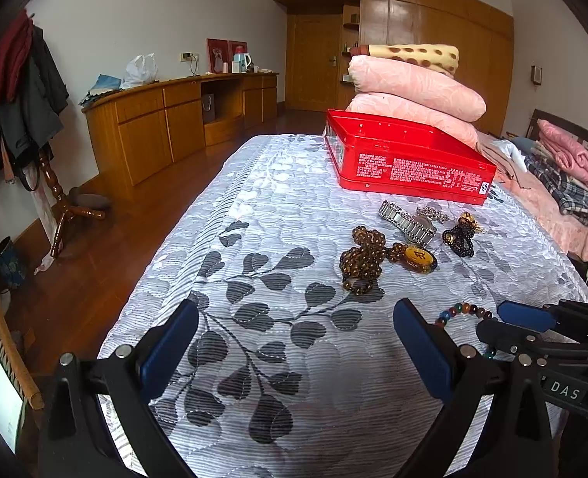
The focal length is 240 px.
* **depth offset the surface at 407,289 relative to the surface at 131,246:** -76.4 cm
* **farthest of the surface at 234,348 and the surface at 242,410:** The surface at 234,348
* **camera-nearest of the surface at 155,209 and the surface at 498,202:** The surface at 498,202
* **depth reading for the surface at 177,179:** 138.5 cm
